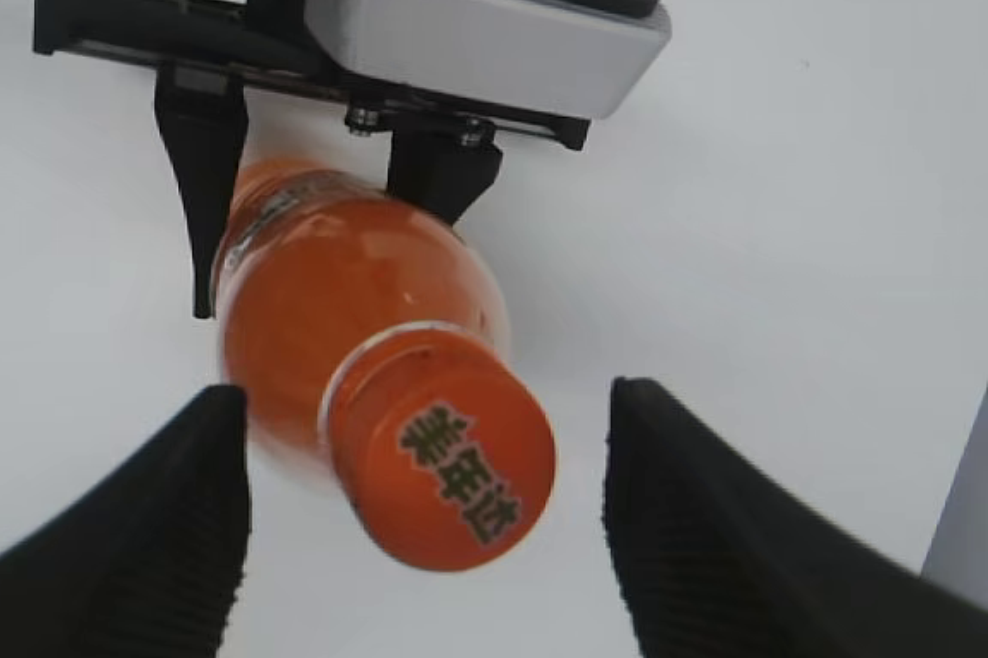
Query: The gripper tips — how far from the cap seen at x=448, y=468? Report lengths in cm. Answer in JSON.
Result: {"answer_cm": 0.7}
